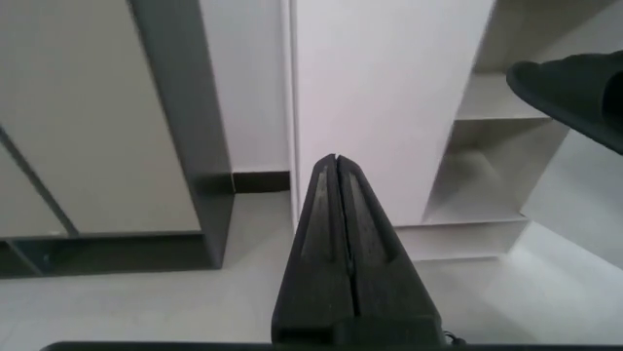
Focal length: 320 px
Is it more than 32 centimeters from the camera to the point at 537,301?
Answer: yes
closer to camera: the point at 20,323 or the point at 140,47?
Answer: the point at 140,47
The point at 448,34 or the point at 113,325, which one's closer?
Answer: the point at 448,34
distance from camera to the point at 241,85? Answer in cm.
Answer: 62.7 centimeters
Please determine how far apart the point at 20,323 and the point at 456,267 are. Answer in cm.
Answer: 80.3 centimeters
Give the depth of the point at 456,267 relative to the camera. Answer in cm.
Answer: 63.6 centimeters
